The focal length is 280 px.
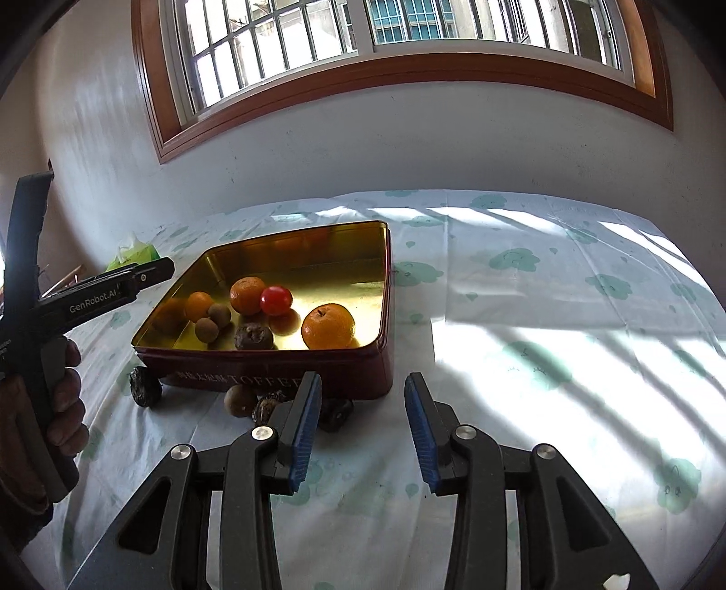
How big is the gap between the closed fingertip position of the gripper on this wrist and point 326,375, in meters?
0.042

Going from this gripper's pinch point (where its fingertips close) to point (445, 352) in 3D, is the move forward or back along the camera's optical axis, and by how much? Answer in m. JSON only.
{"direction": "forward", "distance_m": 0.070}

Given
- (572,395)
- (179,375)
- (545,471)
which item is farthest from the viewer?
(179,375)

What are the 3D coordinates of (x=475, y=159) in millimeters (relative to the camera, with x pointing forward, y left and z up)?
(500, -243, 319)

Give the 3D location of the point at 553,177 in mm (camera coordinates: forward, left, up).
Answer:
(455, -420, 287)

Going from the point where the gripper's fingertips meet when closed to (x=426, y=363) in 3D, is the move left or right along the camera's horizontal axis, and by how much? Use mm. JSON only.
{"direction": "right", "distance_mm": 46}

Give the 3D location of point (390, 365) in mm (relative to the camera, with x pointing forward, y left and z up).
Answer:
(179, -19, -37)

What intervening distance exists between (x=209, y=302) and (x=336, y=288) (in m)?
0.138

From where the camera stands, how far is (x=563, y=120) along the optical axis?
0.363 metres

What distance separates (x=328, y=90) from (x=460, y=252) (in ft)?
1.605

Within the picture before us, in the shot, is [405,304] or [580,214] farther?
[580,214]

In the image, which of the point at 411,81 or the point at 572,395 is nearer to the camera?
the point at 572,395

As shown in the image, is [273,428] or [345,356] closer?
[273,428]

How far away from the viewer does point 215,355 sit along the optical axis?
168 millimetres

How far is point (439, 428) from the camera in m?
0.079

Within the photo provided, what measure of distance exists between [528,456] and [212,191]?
0.963 metres

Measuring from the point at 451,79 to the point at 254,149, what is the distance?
0.523m

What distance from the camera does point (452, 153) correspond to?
0.509m

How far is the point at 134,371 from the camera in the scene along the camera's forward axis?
18.7cm

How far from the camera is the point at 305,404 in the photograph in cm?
9.3

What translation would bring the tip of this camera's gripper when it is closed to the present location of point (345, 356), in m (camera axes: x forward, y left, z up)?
(0.025, 0.010, 0.010)

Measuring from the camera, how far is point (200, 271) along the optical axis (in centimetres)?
30.6

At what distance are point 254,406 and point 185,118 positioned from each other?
1.089 m

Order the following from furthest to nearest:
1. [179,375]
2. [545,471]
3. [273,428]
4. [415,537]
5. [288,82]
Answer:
[288,82]
[179,375]
[415,537]
[273,428]
[545,471]

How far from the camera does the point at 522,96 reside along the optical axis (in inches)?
14.60

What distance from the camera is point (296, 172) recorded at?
643 millimetres
